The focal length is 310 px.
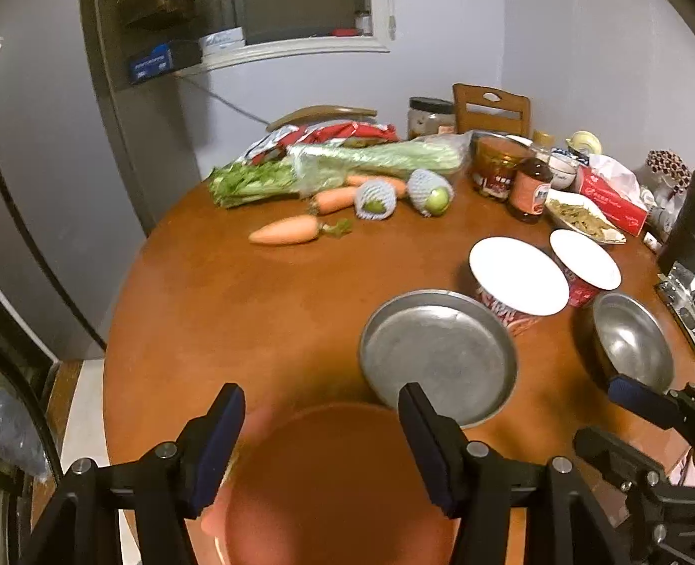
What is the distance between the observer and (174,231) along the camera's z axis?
0.418 meters

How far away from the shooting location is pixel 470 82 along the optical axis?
47.91 inches

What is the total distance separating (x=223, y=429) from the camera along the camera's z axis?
0.085 m

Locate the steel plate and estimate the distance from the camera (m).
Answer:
[438, 355], 0.257 m

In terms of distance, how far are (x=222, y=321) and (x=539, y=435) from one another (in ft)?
1.033

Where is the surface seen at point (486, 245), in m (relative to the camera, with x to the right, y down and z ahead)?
(0.144, -0.040, 0.295)

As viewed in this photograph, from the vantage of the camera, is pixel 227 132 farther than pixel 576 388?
Yes

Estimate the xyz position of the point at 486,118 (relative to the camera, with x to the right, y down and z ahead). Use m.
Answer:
(0.616, -0.724, 1.112)

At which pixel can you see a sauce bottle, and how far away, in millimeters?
(530,194), 400 millimeters

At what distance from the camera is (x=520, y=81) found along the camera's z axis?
106.9 centimetres

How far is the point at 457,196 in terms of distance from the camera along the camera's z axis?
485 millimetres

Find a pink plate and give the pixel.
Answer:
(337,510)

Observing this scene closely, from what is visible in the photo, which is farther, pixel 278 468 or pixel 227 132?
pixel 227 132

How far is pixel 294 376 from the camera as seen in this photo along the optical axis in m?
0.245

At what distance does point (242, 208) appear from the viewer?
0.455 m

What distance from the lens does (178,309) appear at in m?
0.300

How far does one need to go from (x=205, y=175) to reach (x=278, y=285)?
1.258 meters

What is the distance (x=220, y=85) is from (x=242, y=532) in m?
1.426

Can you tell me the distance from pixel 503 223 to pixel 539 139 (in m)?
0.148

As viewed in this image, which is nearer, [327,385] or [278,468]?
[278,468]
